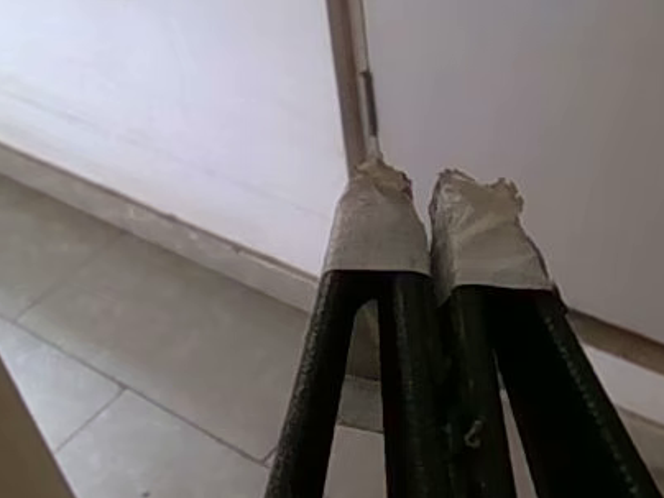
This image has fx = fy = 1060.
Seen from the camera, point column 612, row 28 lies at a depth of 119.4 cm.
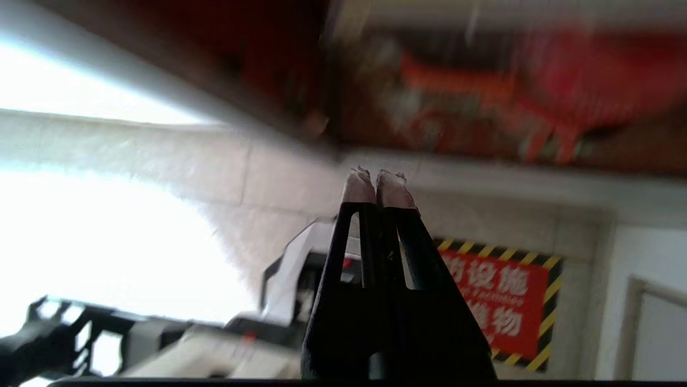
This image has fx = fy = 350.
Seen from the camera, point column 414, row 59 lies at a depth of 23.1 cm.
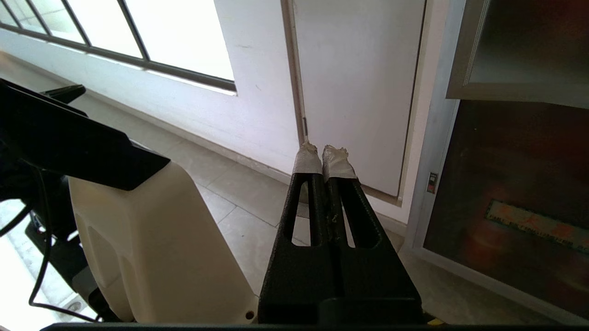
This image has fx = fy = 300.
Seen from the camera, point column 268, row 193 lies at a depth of 180.7 cm.
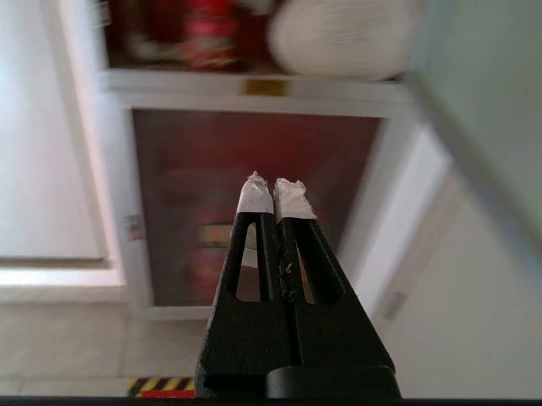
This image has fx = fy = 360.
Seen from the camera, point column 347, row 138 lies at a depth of 86.0 cm.
